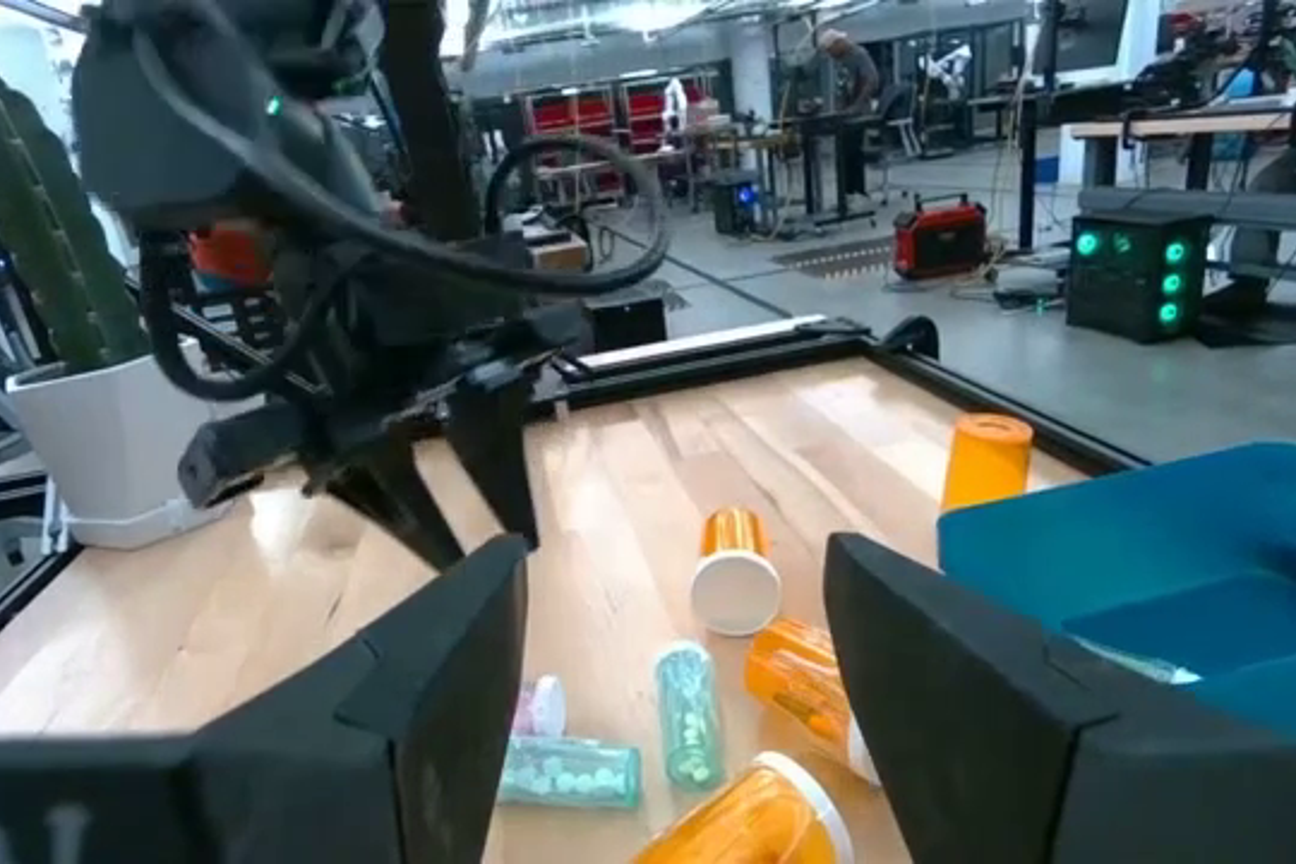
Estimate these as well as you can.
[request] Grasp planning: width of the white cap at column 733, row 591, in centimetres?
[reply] Roughly 4.3 cm.
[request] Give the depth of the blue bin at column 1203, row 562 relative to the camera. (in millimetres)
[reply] Approximately 380 mm.
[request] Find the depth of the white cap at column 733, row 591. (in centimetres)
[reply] It's about 39.2 cm away.
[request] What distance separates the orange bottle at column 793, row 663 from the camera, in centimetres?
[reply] It's about 32.2 cm away.
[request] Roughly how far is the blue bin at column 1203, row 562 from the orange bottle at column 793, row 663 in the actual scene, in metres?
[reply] Straight line: 0.227 m.
